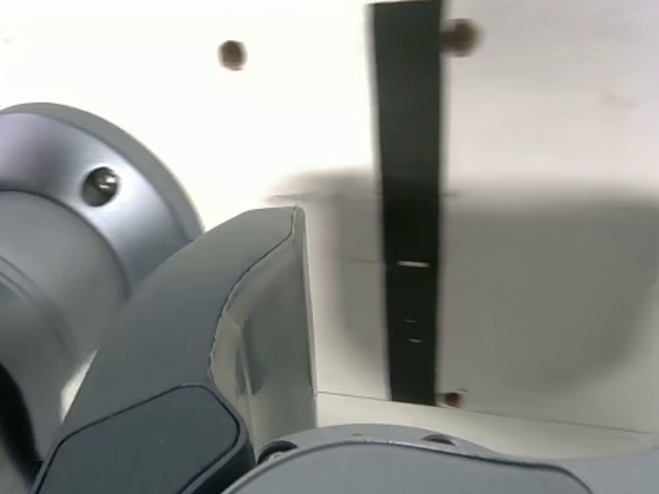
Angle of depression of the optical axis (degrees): 55°
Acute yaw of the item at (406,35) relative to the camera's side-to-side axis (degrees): 84°
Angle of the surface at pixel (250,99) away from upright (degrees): 90°
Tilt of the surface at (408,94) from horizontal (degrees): 0°
